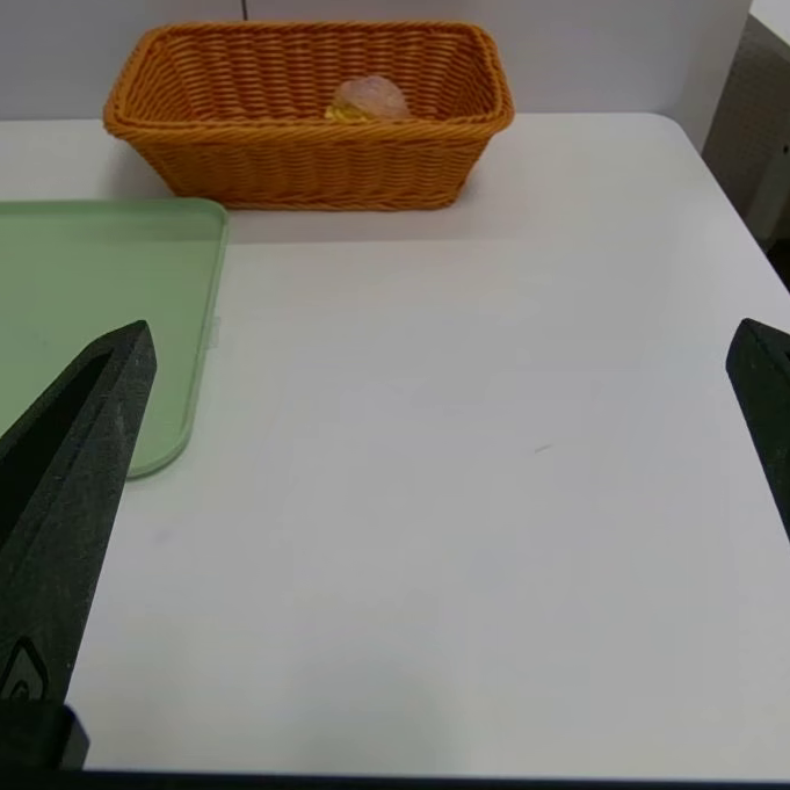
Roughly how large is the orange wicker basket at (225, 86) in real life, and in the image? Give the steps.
True span: about 28.8 cm
Edges: (104, 116), (513, 116)
Apparent span = 513 - 104 = 409 px
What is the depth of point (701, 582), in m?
0.368
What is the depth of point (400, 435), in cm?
43.5
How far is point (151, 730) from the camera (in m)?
0.320
